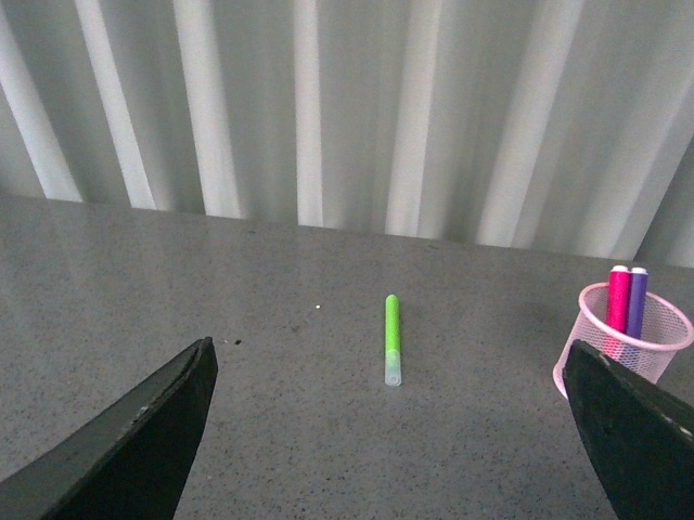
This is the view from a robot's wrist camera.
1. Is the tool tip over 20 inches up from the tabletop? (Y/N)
N
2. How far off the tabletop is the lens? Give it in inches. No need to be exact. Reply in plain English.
The camera is at 12 inches.
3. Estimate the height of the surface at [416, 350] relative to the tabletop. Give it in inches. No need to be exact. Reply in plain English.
It's 0 inches up.
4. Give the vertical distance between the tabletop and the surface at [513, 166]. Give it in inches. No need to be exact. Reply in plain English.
It's 5 inches up.
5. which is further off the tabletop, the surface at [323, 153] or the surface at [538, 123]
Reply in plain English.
It's the surface at [538, 123].
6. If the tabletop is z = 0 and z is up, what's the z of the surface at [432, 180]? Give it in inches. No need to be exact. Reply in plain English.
Its height is 4 inches.
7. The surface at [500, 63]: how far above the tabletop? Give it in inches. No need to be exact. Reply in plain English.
It's 10 inches up.
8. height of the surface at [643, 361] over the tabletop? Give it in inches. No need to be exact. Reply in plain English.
Its height is 3 inches.
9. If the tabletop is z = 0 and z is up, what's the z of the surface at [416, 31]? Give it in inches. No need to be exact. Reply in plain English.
It's 11 inches up.
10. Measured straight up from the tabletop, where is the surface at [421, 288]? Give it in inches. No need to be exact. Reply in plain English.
Its height is 0 inches.
